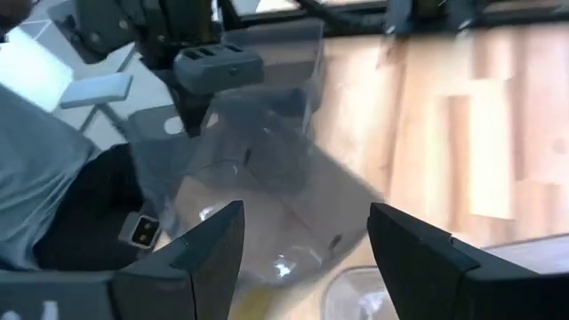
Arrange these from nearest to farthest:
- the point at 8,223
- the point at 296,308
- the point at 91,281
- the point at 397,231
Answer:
the point at 91,281
the point at 397,231
the point at 296,308
the point at 8,223

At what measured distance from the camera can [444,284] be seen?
0.212 feet

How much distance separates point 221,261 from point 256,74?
157mm

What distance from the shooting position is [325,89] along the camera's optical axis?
1.639ft

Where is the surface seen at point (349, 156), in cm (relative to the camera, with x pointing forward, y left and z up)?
(42.8, -9.7, 0.8)

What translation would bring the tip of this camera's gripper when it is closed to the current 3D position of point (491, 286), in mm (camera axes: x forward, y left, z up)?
(-57, -28, -5)

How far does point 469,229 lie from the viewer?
337mm

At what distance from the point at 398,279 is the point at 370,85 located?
17.23 inches

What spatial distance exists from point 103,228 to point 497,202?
2.638 feet

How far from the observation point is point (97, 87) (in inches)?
40.74

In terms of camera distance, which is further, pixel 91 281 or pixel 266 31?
pixel 266 31

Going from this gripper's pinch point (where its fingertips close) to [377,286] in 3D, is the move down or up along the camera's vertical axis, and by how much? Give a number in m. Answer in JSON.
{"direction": "down", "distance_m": 0.129}

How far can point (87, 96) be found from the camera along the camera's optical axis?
40.33 inches

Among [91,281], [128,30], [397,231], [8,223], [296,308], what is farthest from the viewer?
[8,223]

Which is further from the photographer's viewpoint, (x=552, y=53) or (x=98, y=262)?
(x=98, y=262)

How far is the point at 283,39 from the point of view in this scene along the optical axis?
0.502 m

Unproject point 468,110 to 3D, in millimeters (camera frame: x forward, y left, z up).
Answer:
(405, -263, 72)

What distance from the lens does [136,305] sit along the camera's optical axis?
38mm

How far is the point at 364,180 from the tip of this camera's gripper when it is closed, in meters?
0.311

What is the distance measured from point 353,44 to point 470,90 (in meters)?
0.217

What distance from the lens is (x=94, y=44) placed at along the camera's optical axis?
0.663 feet

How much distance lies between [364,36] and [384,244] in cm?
52.3

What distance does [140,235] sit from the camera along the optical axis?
16.84 inches

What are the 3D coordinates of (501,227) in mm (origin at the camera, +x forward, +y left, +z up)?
(328, -252, -76)

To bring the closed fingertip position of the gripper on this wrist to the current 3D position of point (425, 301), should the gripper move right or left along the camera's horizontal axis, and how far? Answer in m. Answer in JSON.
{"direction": "right", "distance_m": 0.025}

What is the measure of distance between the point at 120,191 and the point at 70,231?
0.507 ft

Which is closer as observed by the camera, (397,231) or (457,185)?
(397,231)
